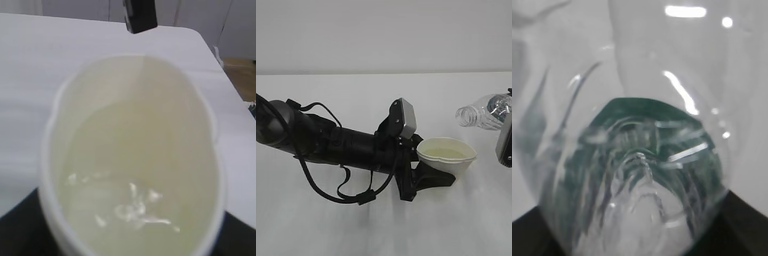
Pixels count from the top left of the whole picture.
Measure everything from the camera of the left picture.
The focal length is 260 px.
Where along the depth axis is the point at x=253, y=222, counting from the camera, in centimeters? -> 19.4 cm
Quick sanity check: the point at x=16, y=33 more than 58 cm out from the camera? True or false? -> False
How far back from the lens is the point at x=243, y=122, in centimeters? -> 28.2 cm
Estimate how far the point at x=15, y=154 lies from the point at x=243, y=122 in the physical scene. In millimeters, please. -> 225 mm
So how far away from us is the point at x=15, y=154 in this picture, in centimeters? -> 21.3 cm
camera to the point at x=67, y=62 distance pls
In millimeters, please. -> 339 mm
